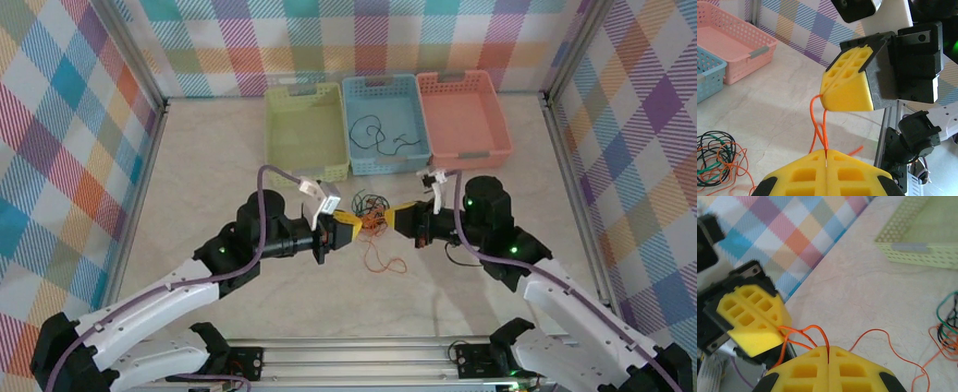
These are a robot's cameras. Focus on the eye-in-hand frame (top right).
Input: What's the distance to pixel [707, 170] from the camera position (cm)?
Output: Roughly 26.2 cm from the viewpoint.
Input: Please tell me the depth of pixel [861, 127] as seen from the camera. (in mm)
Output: Pixel [861, 127] sits about 496 mm away.
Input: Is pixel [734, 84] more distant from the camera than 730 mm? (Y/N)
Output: N.
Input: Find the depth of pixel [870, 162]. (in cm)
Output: Roughly 41.2 cm from the viewpoint.
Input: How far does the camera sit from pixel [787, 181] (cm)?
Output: The camera is 6.1 cm from pixel [787, 181].
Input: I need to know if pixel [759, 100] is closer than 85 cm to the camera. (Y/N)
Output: Y.
